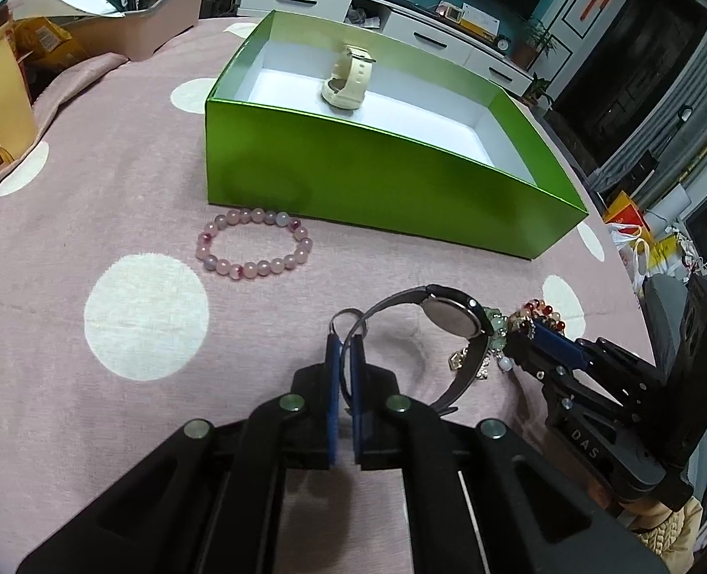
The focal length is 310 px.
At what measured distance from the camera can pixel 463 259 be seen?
219mm

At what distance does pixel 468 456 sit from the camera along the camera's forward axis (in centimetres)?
6.9

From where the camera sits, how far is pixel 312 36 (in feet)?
0.742

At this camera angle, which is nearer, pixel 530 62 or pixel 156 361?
pixel 156 361

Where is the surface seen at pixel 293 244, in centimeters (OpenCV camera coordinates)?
(-3.5, -2.5, 17.5)

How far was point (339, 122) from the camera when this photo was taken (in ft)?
0.405

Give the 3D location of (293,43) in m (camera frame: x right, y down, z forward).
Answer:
(-0.058, -0.243, 0.231)

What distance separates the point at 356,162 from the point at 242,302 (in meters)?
0.093

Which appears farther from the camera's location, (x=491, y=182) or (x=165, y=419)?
(x=491, y=182)

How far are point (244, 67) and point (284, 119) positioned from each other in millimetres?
99

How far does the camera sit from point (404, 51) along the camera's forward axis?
24.5 centimetres

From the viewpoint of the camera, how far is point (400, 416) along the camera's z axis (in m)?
0.077

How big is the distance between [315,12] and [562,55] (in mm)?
2070

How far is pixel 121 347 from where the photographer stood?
4.55 inches

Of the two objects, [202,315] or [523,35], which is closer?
[202,315]

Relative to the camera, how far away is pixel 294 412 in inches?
3.00

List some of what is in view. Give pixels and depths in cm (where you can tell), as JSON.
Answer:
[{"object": "pink bead bracelet", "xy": [255, 243]}, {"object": "small wire ring", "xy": [347, 319]}, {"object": "black watch", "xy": [452, 318], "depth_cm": 13.3}]

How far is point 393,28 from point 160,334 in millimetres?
1934
